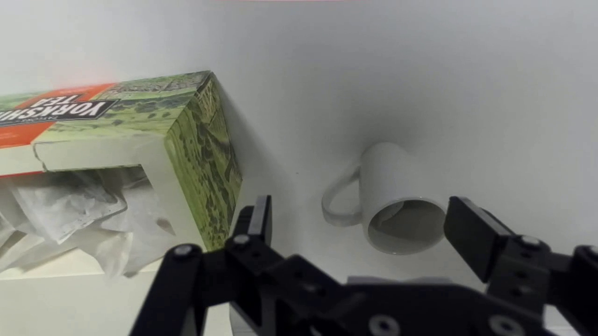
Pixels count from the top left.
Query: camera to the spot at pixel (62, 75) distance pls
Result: 0.315 m.
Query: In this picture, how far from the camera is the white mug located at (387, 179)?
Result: 0.283 m.
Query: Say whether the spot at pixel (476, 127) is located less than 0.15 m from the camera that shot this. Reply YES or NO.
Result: NO.
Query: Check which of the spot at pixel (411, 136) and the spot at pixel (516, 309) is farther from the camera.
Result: The spot at pixel (411, 136).
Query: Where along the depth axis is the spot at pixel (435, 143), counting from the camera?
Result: 0.351 m.
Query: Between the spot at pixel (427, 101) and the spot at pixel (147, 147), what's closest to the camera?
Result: The spot at pixel (147, 147).
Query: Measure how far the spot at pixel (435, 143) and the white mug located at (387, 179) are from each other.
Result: 0.101 m.
